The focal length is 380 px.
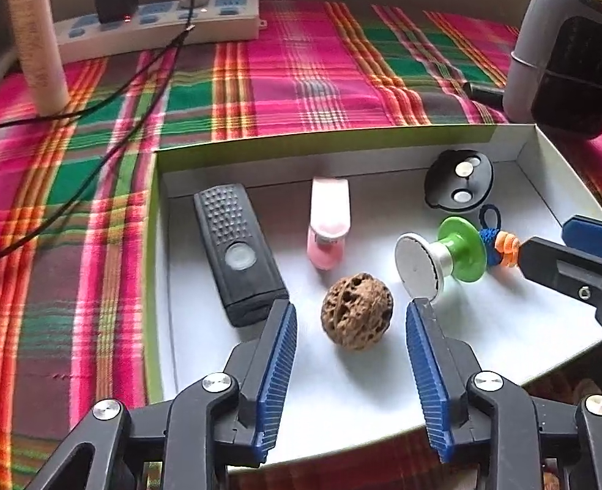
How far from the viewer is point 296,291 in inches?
6.83

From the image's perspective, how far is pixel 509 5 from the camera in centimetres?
47.3

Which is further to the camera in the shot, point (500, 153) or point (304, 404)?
point (500, 153)

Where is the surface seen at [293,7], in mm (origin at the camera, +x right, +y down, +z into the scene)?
(-16, -283, 389)

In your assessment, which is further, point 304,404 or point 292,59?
point 292,59

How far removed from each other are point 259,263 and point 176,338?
51 mm

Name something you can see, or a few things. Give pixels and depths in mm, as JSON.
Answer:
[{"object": "green-and-white spool", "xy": [442, 256], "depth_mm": 156}, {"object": "pink clip", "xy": [329, 229], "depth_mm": 164}, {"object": "walnut", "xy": [357, 310], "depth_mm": 140}, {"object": "plaid cloth", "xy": [44, 288], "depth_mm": 166}, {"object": "black remote", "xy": [238, 254], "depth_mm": 157}, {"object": "black round case", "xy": [459, 182], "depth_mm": 197}]

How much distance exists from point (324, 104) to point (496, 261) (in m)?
0.164

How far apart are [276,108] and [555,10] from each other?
21.8 cm

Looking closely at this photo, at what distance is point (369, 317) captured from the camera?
0.459ft

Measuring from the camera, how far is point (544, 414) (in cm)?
6.5

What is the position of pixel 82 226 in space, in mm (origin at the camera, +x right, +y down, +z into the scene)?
(-125, -8, 190)

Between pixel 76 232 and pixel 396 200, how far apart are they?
184mm

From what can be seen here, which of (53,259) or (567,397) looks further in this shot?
(53,259)

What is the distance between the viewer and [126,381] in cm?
14.4

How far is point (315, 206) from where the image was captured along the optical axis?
173 mm

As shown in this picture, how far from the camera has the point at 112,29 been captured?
293 mm

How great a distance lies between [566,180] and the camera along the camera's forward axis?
0.193m
